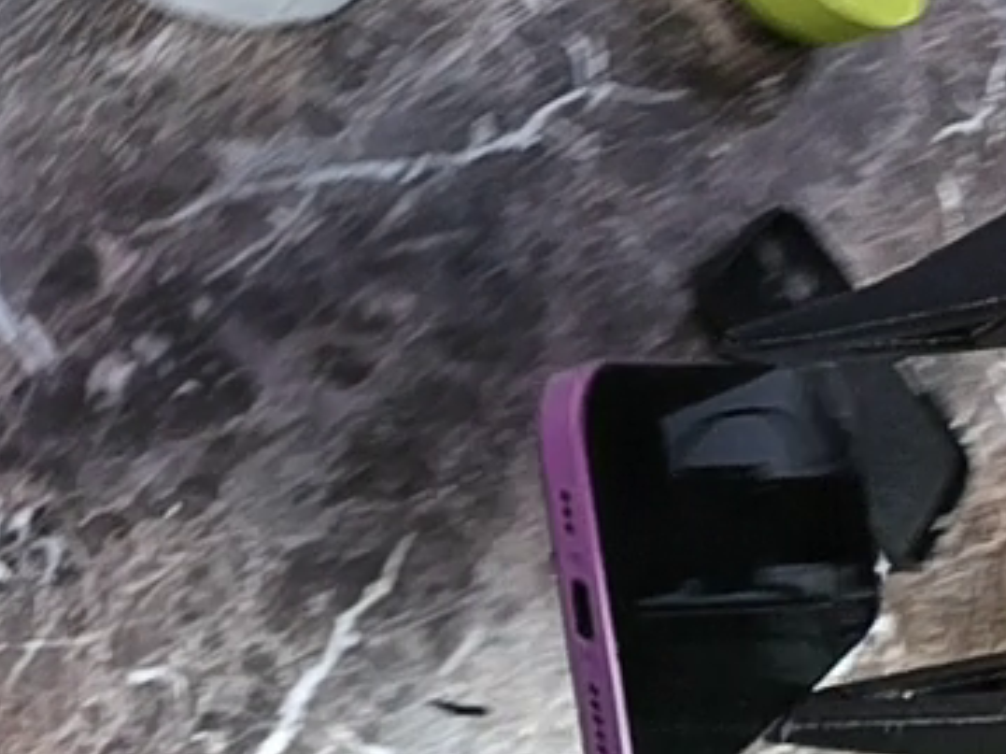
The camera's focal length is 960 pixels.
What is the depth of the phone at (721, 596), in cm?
17.1
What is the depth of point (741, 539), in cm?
17.1
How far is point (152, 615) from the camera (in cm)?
23.9
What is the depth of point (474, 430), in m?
0.30
